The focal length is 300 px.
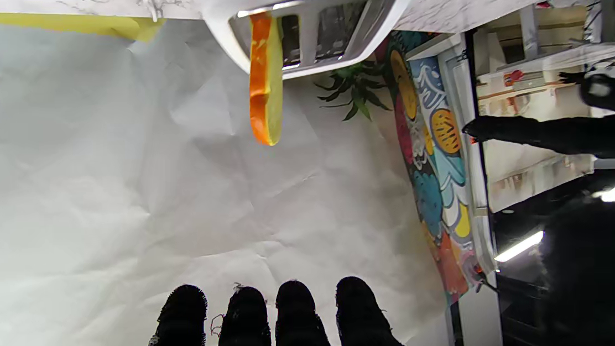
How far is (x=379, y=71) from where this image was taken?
3.802 feet

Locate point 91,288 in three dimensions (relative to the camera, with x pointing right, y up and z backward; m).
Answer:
(-0.474, -0.254, -0.643)

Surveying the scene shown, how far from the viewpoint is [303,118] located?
95.8cm

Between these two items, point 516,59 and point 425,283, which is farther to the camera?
point 516,59

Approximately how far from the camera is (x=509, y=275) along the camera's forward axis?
3263 millimetres

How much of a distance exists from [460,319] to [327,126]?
71.69 inches

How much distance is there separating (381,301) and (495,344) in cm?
191.4

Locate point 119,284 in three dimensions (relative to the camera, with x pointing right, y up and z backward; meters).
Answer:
(-0.434, -0.257, -0.678)

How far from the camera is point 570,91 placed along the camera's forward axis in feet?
9.469

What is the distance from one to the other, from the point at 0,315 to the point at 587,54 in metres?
3.096

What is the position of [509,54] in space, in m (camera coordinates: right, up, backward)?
(1.566, 0.913, -2.378)

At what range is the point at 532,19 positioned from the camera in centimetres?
205.4

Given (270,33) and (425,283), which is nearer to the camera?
(270,33)

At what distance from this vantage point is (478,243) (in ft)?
4.210

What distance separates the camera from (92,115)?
65.3cm

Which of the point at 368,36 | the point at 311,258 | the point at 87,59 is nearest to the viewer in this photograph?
the point at 368,36

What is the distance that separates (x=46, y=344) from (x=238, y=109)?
0.696 meters

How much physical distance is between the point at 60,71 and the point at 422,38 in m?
1.225

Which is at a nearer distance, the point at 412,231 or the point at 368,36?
the point at 368,36

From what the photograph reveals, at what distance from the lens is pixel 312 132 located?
3.142 feet

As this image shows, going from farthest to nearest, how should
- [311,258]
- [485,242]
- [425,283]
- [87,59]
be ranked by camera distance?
[485,242] > [425,283] > [311,258] > [87,59]

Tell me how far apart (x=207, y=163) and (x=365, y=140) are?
0.532m

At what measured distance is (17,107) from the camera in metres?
0.560
